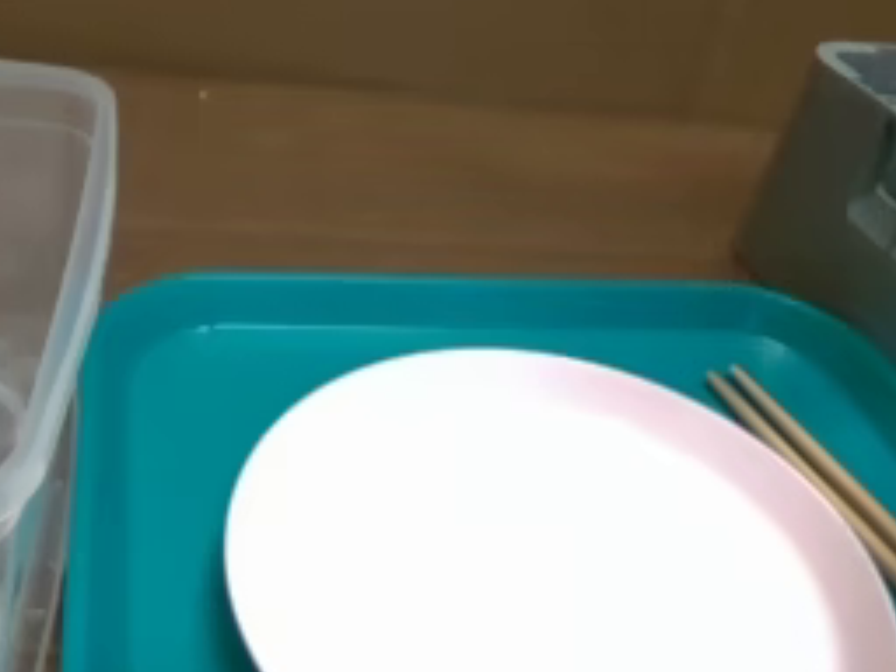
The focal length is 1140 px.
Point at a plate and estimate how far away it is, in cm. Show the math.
Pixel: (561, 603)
Opposite edges: (236, 617), (894, 617)
Size in pixels = 894 - 236 = 658 px
True size: about 17.9 cm
Depth = focal length * true size / size in pixels = 1140 * 17.9 / 658 = 31.0 cm
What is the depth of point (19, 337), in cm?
36.1
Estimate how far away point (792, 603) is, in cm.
33.1
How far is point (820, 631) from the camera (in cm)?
32.1
